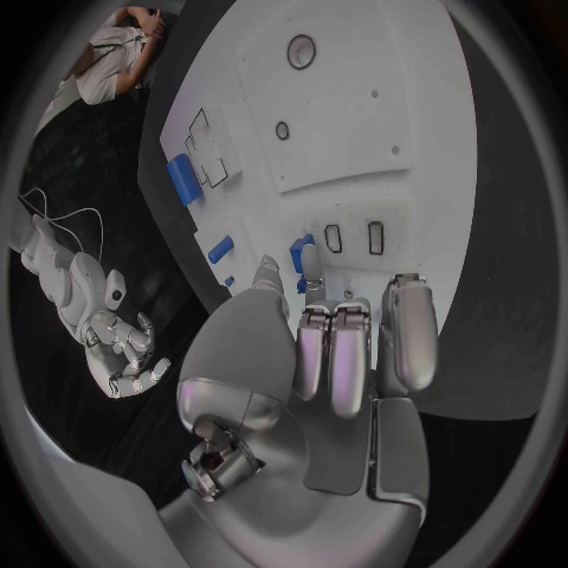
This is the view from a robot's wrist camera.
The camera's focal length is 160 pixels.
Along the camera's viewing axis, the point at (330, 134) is 3.4 in out.
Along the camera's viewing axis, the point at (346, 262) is 5.4 in out.
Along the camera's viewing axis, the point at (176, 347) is 42.8 in out.
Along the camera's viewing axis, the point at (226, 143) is 5.2 in out.
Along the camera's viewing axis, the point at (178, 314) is 42.3 in out.
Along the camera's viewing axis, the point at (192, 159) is 6.8 in out.
